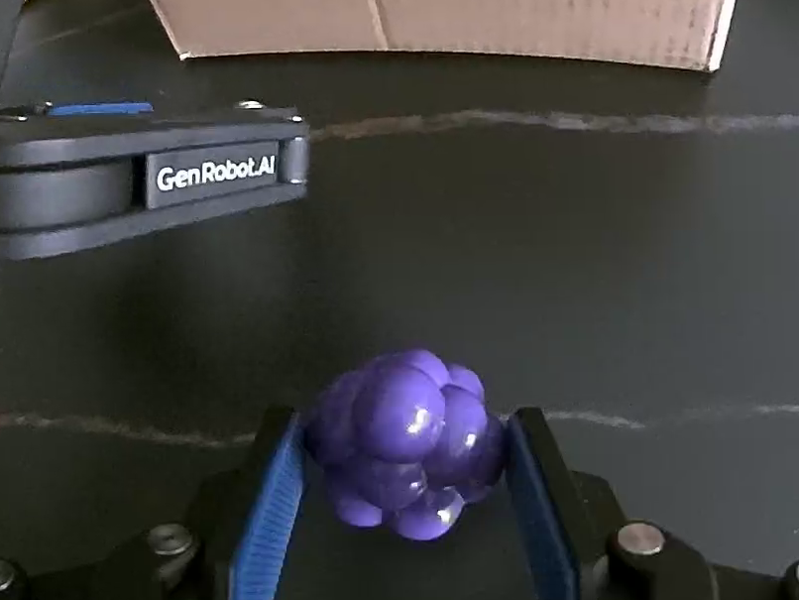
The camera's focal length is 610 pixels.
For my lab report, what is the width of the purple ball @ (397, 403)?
about 15 mm
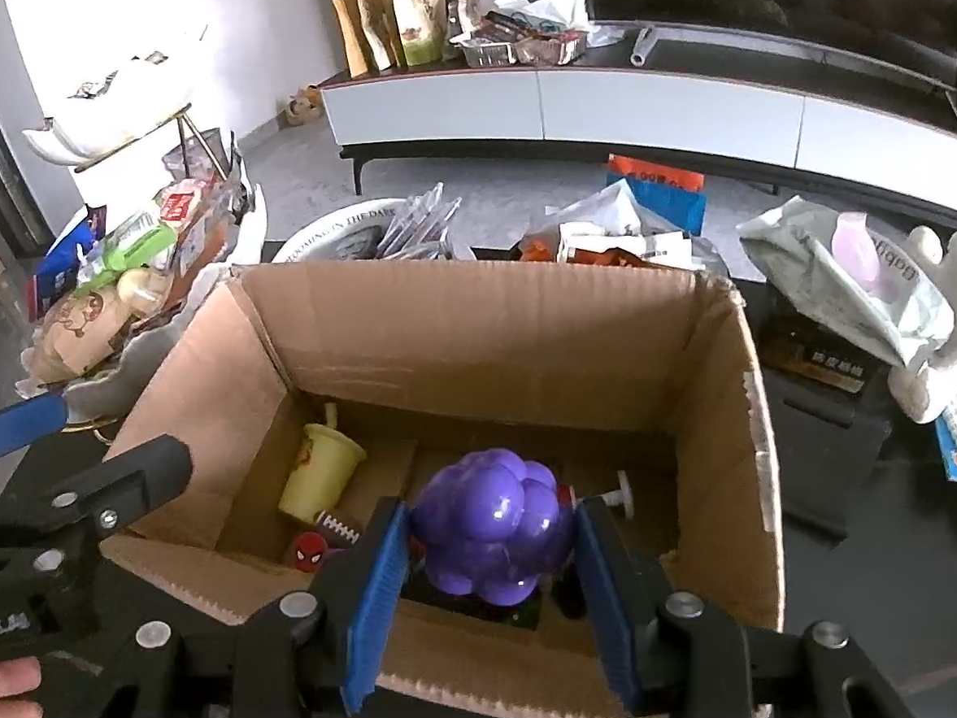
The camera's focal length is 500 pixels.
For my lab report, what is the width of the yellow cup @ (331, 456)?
about 32 mm
